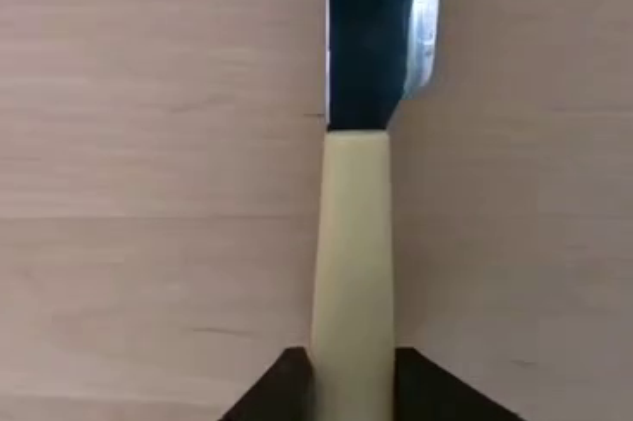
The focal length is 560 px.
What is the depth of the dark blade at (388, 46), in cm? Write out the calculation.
Actual size ≈ 1.6 cm
Endpoints: (329, 45), (436, 47)
Size in the image = √((436 - 329)² + (47 - 45)²) = 107 px
Depth = focal length × actual size / size in the image = 560 × 1.6 / 107 = 8.4 cm
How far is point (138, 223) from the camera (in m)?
0.117
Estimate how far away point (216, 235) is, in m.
0.116
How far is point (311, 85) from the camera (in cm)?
9.9
